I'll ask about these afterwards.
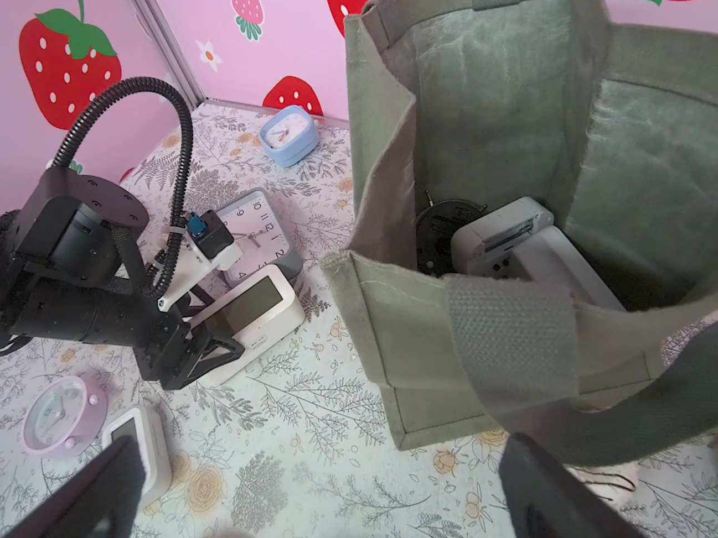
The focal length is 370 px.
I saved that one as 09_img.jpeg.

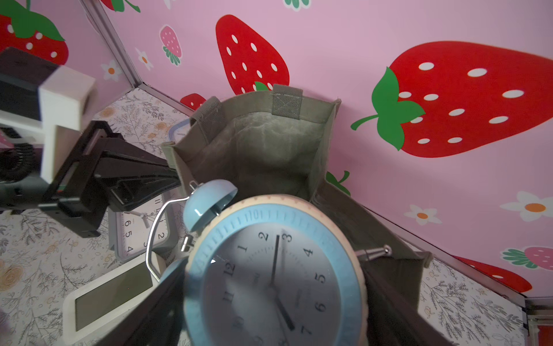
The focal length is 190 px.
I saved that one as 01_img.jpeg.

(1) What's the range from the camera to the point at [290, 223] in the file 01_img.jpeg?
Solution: 0.079 m
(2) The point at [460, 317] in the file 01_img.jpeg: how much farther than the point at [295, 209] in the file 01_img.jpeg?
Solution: 0.289 m
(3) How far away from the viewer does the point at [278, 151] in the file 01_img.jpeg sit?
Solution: 0.307 m
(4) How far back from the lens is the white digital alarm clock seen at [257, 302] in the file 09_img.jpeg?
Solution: 0.423 m
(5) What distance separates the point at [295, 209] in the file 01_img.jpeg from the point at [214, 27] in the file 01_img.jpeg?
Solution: 0.429 m
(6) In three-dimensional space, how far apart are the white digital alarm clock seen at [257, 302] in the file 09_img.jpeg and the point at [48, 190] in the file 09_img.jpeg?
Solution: 0.234 m
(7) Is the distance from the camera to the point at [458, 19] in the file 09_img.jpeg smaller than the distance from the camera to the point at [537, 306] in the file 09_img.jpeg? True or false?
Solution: False
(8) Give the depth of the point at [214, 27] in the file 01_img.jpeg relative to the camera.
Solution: 0.382 m
